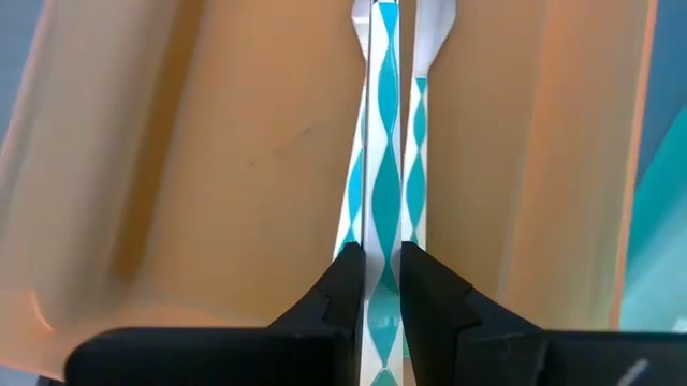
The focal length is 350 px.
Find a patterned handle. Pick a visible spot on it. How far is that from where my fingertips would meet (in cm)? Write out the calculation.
Where the fingertips would meet: pixel (378, 257), depth: about 11.0 cm
Patterned handle: pixel (382, 326), depth: about 10.0 cm
Ahead = object depth - fingertip depth = 10.0 - 11.0 = -1.0 cm
Right of the fingertips: about 0.0 cm
Down from the fingertips: about 1.8 cm
Straight-line distance = sqrt(ahead^2 + right^2 + down^2) = sqrt((-1.0)^2 + 0.0^2 + 1.8^2) = 2.1 cm
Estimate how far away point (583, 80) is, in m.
0.146
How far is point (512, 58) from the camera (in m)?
0.152
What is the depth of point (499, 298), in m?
0.140
